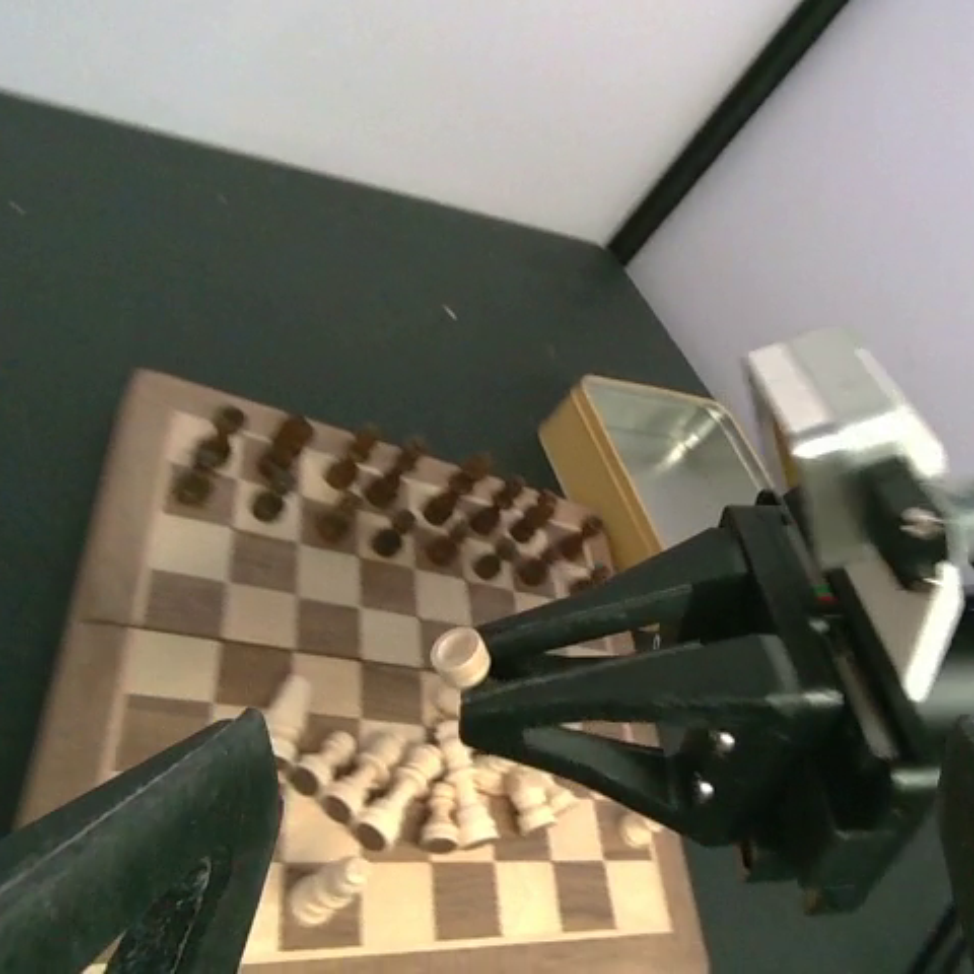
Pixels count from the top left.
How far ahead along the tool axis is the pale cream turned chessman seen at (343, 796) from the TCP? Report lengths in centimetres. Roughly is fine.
15
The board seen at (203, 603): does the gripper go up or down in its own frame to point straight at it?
down
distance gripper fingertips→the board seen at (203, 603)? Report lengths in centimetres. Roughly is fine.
29
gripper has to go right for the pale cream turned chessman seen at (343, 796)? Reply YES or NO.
NO
